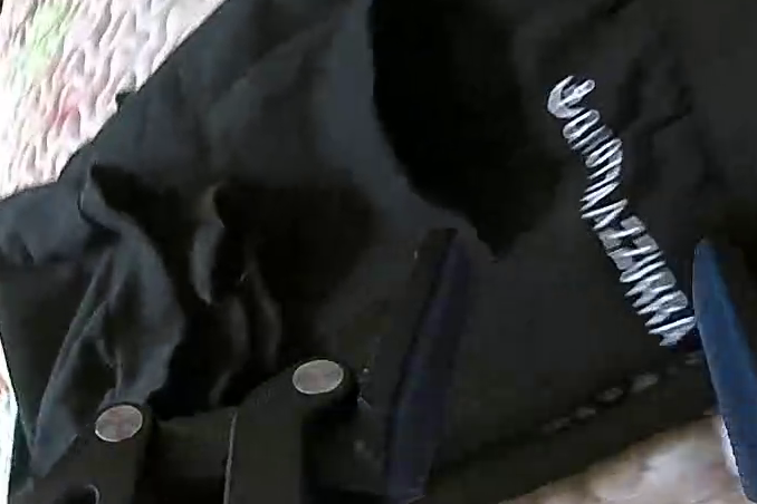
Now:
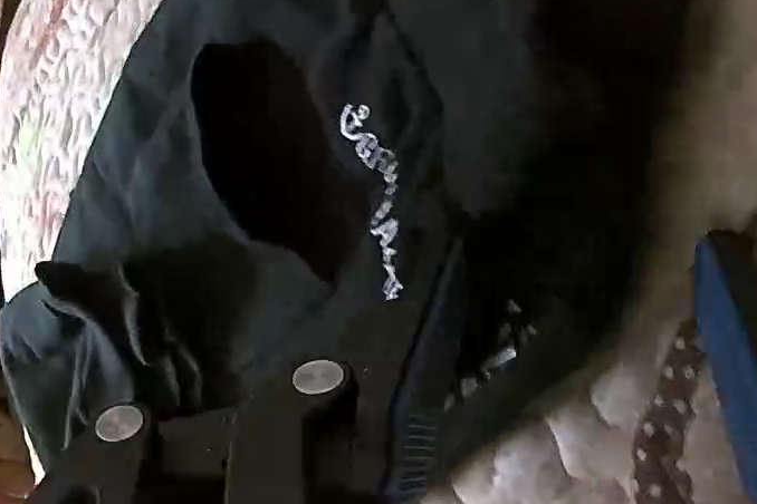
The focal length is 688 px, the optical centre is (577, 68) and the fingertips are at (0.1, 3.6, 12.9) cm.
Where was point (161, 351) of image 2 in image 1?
[230, 294]
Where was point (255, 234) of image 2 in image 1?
[418, 188]
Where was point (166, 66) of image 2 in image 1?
out of view
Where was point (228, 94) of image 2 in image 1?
[413, 33]
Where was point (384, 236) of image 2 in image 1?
[599, 220]
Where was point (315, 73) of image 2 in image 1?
[528, 36]
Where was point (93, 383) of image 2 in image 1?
[125, 311]
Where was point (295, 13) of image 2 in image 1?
out of view
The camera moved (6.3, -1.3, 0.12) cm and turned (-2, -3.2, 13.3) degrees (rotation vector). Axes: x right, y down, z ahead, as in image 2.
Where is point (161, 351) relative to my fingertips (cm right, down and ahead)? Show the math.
In image 1: (230, 294)
Lens distortion: too large to triangulate
Depth ~ 17.6 cm
Right of the camera ~ -13.2 cm
Down from the camera ~ 9.0 cm
Offset = (right, down, depth) - fingertips = (-13.2, 9.0, 17.6) - (0.1, 3.6, 12.9) = (-13.3, 5.4, 4.7) cm
Between the fingers? no
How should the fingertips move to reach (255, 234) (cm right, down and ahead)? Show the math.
In image 1: (418, 188)
Lens distortion: too large to triangulate
Depth ~ 16.1 cm
Right of the camera ~ -8.4 cm
Down from the camera ~ 4.3 cm
Offset = (right, down, depth) - fingertips = (-8.4, 4.3, 16.1) - (0.1, 3.6, 12.9) = (-8.5, 0.7, 3.2) cm
Between the fingers? no
